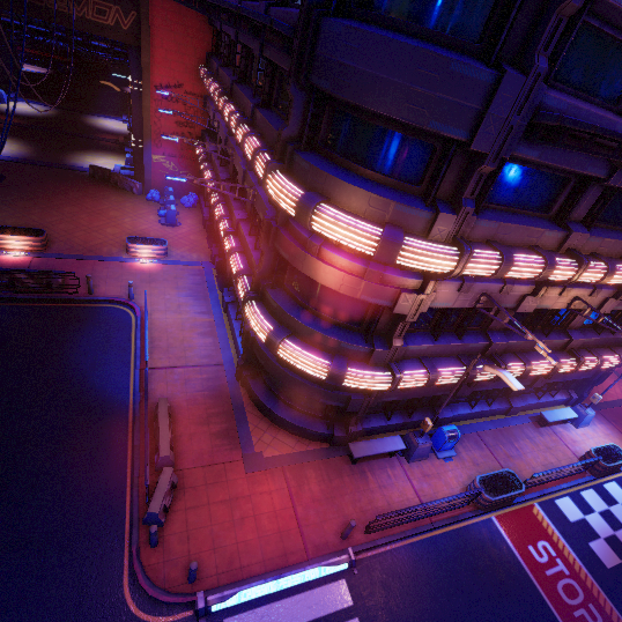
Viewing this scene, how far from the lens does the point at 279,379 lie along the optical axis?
14.0 meters

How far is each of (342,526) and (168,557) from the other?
18.4 ft

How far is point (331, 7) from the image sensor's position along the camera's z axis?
29.5ft

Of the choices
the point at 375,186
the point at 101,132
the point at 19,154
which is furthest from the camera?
the point at 101,132

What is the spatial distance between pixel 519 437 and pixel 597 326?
6.51 meters

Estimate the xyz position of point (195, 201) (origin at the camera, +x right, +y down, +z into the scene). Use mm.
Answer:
(-9181, -8675, 30517)

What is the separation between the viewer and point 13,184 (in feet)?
85.0

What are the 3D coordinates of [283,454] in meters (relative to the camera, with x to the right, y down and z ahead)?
(-1.04, 5.62, 14.12)

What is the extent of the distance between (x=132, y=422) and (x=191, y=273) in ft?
35.4

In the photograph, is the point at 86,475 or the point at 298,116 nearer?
the point at 298,116

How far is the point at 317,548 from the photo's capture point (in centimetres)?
1165

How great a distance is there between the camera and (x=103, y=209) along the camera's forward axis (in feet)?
85.9

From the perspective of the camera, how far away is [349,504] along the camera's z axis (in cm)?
1312

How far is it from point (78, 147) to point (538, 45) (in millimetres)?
37551

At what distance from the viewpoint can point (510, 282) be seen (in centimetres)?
1223

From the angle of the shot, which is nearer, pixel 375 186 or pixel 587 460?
pixel 375 186

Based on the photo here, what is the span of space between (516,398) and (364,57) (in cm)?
1776

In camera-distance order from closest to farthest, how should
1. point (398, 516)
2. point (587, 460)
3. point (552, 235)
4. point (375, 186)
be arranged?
point (375, 186)
point (552, 235)
point (398, 516)
point (587, 460)

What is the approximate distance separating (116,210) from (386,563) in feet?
87.2

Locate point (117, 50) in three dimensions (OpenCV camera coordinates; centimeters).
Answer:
(-1426, -1917, 2890)

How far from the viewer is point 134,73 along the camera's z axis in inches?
1060

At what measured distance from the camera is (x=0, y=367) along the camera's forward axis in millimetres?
14588
